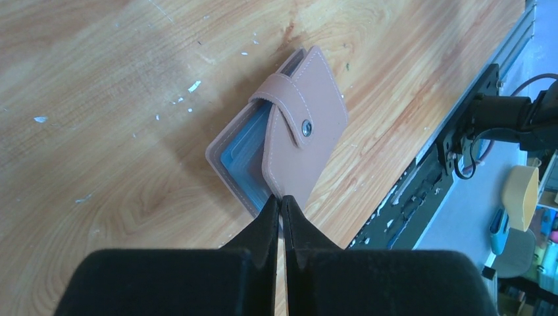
Find out if the spot at <85, 182> is farther than 5.6 centimetres from the camera
(yes/no)

yes

How far away from the viewer does the spot at <148, 69> sit? Spell it out.

fourteen centimetres

Compute the depth of the spot at <140, 261> in camera coordinates. Spell it out.

three centimetres

Guess how far the spot at <193, 237> is from the lens. Spell it out.

eighteen centimetres

Tell me the distance between the spot at <85, 182> and the spot at <76, 135>. Spell it out.

two centimetres

